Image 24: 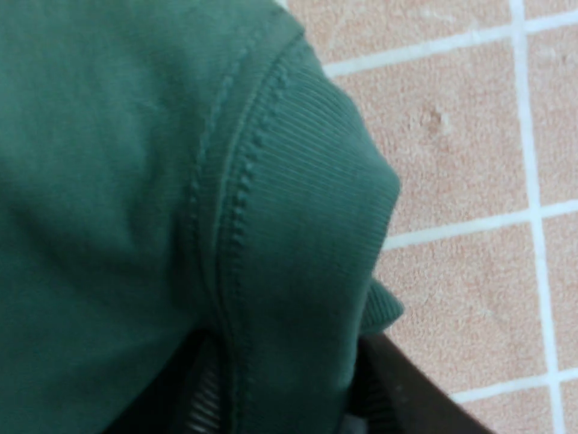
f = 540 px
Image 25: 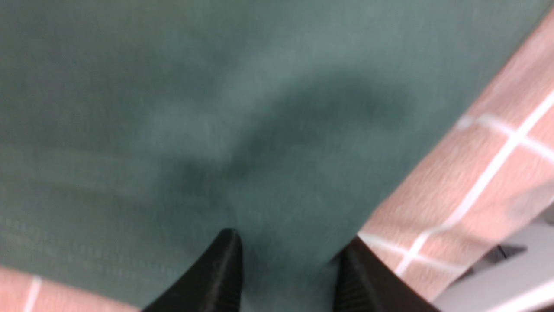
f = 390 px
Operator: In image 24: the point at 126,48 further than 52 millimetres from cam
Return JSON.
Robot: {"result": true}
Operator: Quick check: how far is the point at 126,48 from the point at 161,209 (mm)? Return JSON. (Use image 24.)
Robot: {"result_mm": 32}
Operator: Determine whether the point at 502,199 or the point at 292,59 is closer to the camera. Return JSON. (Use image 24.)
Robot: {"result": "point at 292,59"}
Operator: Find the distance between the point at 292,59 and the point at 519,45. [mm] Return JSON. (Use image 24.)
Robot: {"result_mm": 56}
